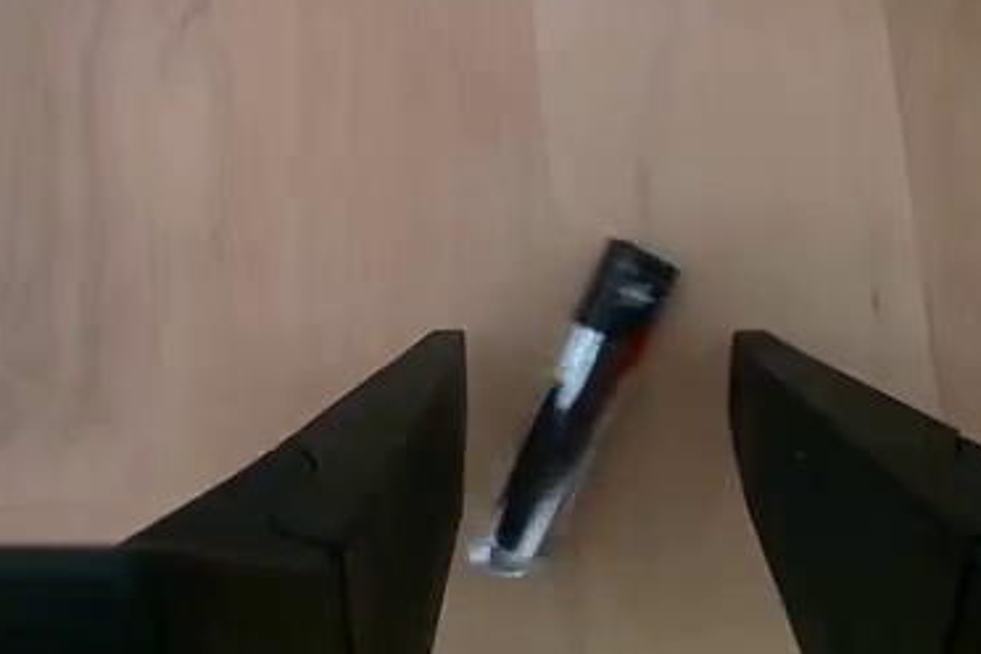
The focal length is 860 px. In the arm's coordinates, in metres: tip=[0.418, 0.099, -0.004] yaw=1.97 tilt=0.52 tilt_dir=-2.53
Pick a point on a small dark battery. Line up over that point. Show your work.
Small dark battery: at (628, 288)
Spot straight below the gripper: (618, 366)
Gap right in the picture ≈ 0.002 m
Gap up in the picture ≈ 0.010 m
Picture right, in the arm's axes = (cos(yaw), sin(yaw)) = (cos(1.97), sin(1.97)) = (-0.389, 0.921)
Picture up, in the arm's axes = (-sin(yaw), cos(yaw)) = (-0.921, -0.389)
Move = gap right * picture right + gap up * picture up = 0.002 * (-0.389, 0.921) + 0.010 * (-0.921, -0.389) = (-0.010, -0.002) m
Target = tip + move = (0.418, 0.099) + (-0.010, -0.002) = (0.408, 0.097) m
Length of the move = sqrt((-0.010)^2 + (-0.002)^2) = 0.010 m
Lined up before moving (within 0.02 m)? 0.010 < 0.02, so yes
